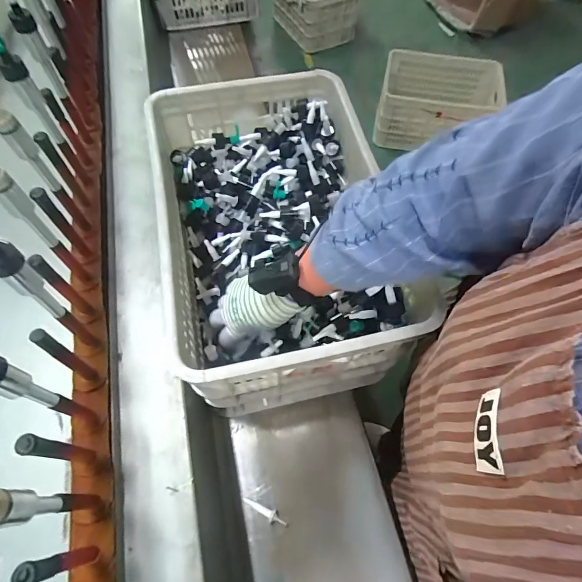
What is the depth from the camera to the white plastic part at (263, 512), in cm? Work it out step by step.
Edges: (248, 498), (283, 526)
Physical size parallel to the image plane ≈ 7.5 cm
Size in pixels = sqrt((283 - 248)^2 + (526 - 498)^2) = 45 px
Focal length ≈ 380 px
Depth = focal length * physical size / size in pixels = 380 * 7.5 / 45 = 63.3 cm
